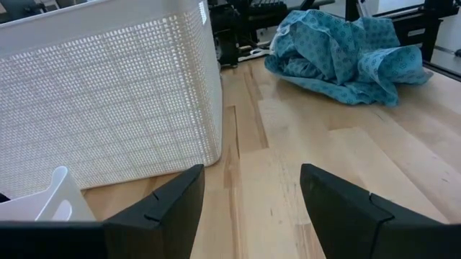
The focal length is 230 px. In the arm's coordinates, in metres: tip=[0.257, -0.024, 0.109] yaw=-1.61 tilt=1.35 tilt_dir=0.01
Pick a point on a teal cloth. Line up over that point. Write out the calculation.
Teal cloth: at (338, 50)
Going straight down, the gripper lands: below the image
Gap right in the image ≈ 0.152 m
Gap up in the image ≈ 0.304 m
Image right, in the arm's axes = (cos(yaw), sin(yaw)) = (cos(-1.61), sin(-1.61)) = (-0.039, -0.999)
Image up, in the arm's axes = (-sin(yaw), cos(yaw)) = (0.999, -0.039)
Move = gap right * image right + gap up * image up = 0.152 * (-0.039, -0.999) + 0.304 * (0.999, -0.039) = (0.298, -0.164) m
Goal = tip + move = (0.257, -0.024) + (0.298, -0.164) = (0.555, -0.188) m
Length of the move = sqrt(0.298^2 + (-0.164)^2) = 0.340 m
Lined up to begin with (within 0.02 m)? 0.340 >= 0.02, so no
